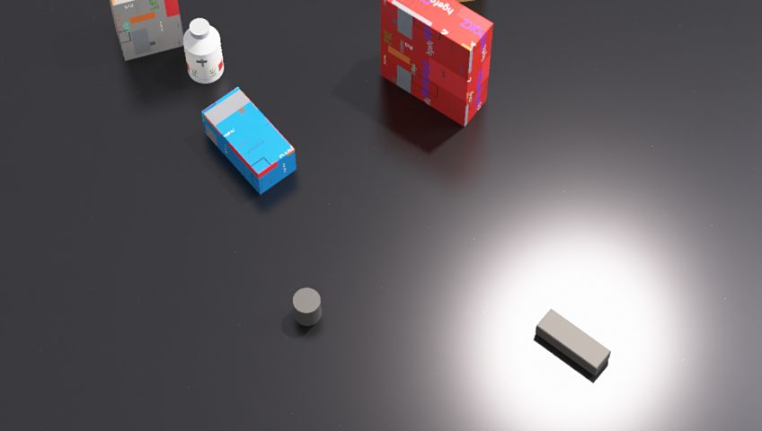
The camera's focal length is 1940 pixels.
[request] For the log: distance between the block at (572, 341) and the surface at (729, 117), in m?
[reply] 0.47 m
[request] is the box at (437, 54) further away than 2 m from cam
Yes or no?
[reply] yes
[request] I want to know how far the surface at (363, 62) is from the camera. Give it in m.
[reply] 3.02 m
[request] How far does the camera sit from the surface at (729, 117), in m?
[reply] 2.98 m
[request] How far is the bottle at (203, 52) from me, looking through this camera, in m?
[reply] 2.93 m
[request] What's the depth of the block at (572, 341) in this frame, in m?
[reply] 2.77 m
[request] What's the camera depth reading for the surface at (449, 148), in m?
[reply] 2.95 m
